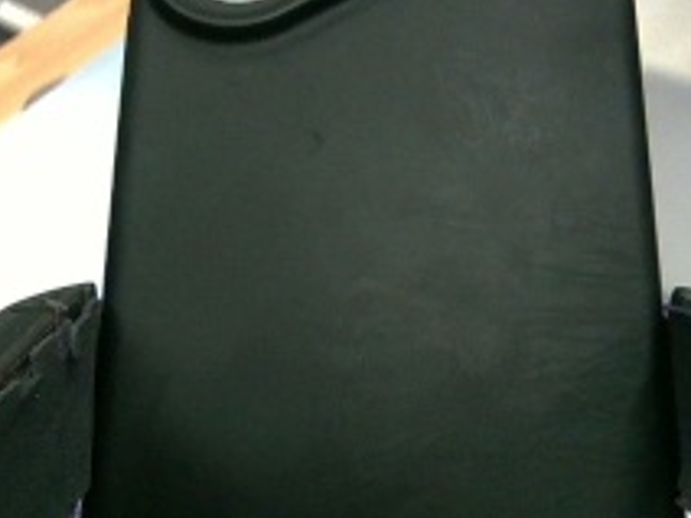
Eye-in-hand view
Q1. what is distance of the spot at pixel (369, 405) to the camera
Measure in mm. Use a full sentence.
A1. The camera sees the spot at pixel (369, 405) at a depth of 85 mm.

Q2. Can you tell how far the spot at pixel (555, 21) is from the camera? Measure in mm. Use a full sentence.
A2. From the lens, the spot at pixel (555, 21) is about 99 mm away.

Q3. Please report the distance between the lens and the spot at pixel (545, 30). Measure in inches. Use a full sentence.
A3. The spot at pixel (545, 30) lies at roughly 3.9 in from the camera.

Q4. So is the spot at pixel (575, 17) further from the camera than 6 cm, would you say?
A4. yes

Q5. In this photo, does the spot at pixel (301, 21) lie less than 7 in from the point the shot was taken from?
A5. yes

